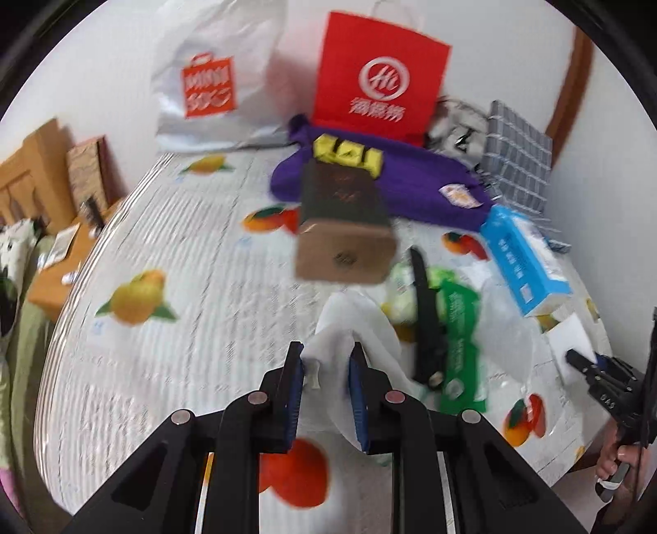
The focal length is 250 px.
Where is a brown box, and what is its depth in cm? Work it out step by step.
Position in the image: (345, 230)
Edge pixels: (299, 218), (392, 226)
Apparent span = √((392 − 299)² + (226 − 218)²) = 93 px
True span ≈ 7.5 cm
Depth = focal length × true span / apparent span = 250 × 7.5 / 93 = 20.2 cm
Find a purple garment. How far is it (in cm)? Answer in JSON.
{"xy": [411, 181], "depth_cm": 38.2}
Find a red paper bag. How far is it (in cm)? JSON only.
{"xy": [378, 78], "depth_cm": 32.1}
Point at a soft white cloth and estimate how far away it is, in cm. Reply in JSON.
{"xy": [349, 329], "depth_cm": 11.5}
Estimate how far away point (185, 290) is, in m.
0.20
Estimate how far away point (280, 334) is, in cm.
19.1
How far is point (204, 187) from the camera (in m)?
0.29
